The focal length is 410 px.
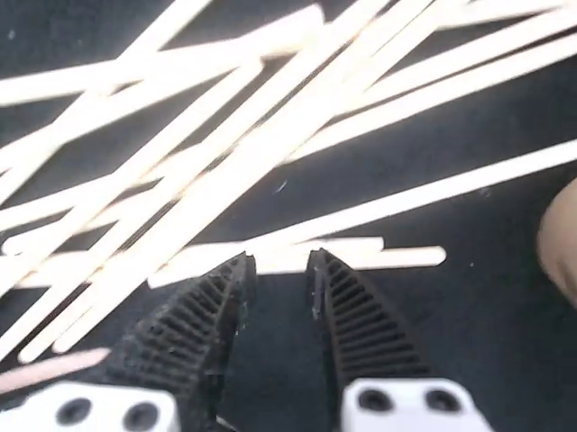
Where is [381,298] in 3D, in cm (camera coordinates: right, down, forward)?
(2.2, 2.2, 10.7)

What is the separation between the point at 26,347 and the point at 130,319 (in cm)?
4.2

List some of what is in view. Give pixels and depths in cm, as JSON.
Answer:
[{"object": "paper cups", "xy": [563, 238], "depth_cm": 12.7}]

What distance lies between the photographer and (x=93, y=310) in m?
0.149

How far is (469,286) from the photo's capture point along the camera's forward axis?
150 mm

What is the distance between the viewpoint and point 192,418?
0.082 meters

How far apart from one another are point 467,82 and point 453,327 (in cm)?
9.0

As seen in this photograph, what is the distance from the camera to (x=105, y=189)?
0.132 metres

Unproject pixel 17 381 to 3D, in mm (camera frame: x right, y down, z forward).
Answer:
(-110, 65, 159)

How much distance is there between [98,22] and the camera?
0.380ft

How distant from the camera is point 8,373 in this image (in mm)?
158

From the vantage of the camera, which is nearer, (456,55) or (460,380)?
(456,55)

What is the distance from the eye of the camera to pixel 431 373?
0.275 feet

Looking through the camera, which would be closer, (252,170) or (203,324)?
(203,324)

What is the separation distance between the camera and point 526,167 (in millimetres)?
134

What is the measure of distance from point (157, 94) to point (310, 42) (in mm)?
49

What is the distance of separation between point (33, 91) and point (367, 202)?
0.356 feet

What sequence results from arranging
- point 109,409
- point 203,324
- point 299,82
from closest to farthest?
point 109,409 < point 203,324 < point 299,82
